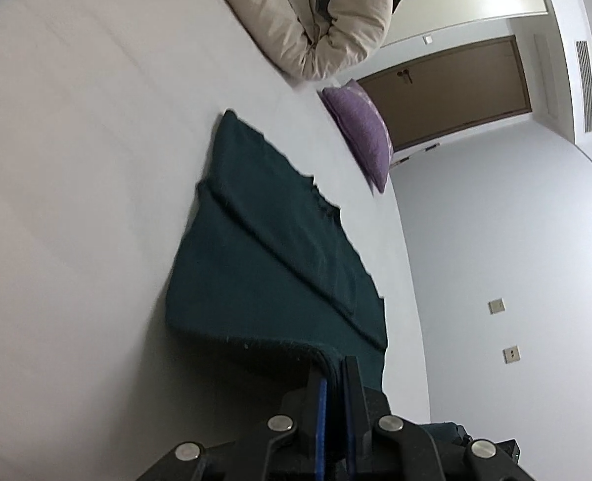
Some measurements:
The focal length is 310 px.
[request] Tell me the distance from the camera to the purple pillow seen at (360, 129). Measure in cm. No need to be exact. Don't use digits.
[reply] ninety-seven centimetres
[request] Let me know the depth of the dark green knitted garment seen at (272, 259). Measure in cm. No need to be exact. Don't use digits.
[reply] thirty-seven centimetres
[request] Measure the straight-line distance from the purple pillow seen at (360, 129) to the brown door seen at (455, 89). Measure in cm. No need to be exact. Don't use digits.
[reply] two hundred nineteen centimetres
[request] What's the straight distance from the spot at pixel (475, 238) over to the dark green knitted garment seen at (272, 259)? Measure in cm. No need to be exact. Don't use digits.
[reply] one hundred ninety-seven centimetres
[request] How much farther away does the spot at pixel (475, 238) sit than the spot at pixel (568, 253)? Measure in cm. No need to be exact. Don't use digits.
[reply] fifty centimetres
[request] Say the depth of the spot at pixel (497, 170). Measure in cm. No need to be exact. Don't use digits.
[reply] two hundred fourteen centimetres
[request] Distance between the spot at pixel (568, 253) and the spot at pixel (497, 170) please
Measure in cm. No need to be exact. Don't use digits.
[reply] one hundred three centimetres
